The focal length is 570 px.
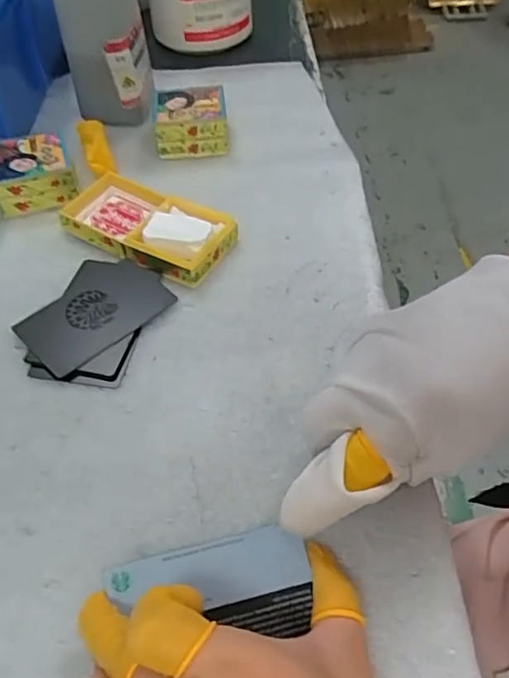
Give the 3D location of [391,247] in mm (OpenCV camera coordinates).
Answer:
(355, -233, 1513)

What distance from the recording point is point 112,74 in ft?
1.461

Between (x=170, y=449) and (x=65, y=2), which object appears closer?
(x=170, y=449)

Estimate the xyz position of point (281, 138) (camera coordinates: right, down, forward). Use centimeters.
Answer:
(2.1, -15.7, 46.8)

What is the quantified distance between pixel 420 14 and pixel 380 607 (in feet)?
7.906

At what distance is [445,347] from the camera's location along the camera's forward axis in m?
0.233

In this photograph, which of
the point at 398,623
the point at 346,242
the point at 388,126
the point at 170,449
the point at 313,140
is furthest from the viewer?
the point at 388,126

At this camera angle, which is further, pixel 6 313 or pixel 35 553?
pixel 6 313

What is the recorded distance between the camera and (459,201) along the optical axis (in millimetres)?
1658

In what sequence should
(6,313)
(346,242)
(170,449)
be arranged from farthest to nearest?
1. (346,242)
2. (6,313)
3. (170,449)

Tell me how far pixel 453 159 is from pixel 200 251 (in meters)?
1.624

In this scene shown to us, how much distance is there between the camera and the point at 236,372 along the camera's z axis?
0.312 metres

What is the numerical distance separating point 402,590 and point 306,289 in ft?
0.604

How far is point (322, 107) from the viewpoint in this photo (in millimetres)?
494

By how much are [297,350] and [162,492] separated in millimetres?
110

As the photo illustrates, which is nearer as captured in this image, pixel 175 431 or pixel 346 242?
pixel 175 431

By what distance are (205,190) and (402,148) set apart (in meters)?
1.555

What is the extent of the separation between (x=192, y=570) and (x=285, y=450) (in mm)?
77

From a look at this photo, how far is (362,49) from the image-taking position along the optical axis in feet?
6.881

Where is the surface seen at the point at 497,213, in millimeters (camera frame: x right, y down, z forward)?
(675, -347, 1635)

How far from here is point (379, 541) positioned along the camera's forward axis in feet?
0.830

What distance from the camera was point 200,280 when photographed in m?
0.359

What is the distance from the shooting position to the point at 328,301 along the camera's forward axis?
0.352m
